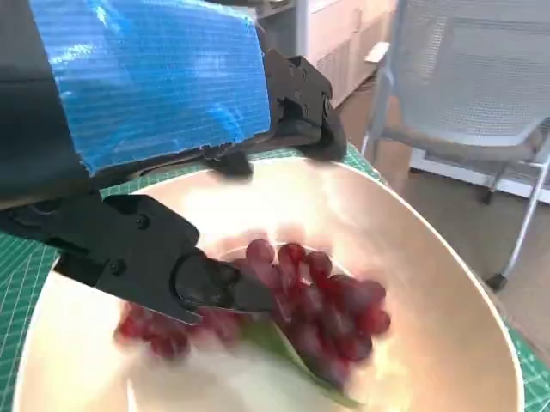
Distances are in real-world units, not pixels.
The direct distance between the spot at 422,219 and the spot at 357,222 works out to 5.3 centimetres.
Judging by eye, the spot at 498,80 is 78.0 centimetres from the camera.
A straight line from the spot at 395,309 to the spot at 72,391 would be 19.5 centimetres long.
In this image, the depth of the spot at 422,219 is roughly 23.1 centimetres.
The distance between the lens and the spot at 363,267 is 25.5 centimetres.
